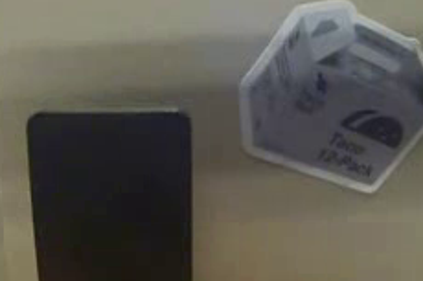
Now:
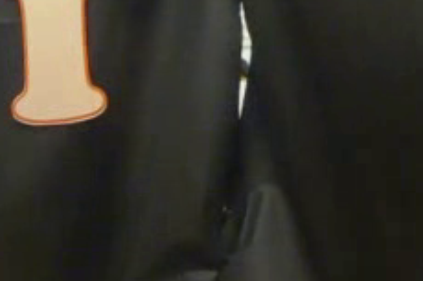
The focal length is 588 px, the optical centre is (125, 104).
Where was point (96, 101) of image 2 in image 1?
out of view
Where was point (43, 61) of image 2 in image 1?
out of view
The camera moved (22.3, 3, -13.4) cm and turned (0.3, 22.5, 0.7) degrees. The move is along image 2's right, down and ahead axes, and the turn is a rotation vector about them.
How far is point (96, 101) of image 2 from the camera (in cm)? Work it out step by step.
Same point in image 1: out of view, so can't triangulate
Estimated depth ≈ 20.9 cm
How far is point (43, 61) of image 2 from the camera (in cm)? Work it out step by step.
Same point in image 1: out of view, so can't triangulate
Estimated depth ≈ 20.3 cm
